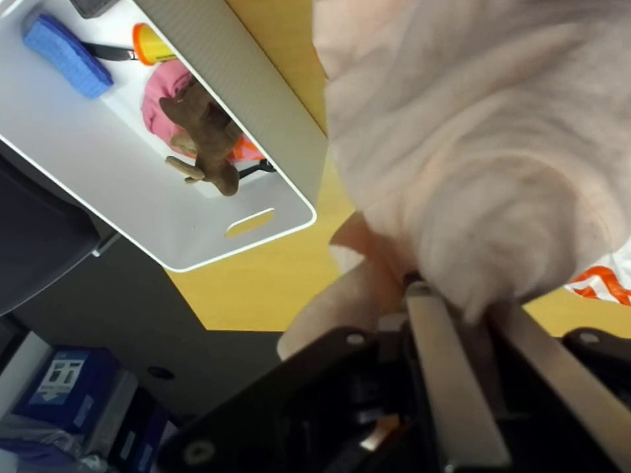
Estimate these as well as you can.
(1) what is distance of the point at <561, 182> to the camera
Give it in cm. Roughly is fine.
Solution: roughly 13 cm
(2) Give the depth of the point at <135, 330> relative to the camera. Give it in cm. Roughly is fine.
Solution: roughly 287 cm
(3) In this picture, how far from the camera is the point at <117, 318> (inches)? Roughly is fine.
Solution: roughly 110 in
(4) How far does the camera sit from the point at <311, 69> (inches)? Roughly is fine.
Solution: roughly 26 in
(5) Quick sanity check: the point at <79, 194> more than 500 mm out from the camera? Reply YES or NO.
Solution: YES
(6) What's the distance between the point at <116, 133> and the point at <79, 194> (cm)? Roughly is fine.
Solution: roughly 12 cm
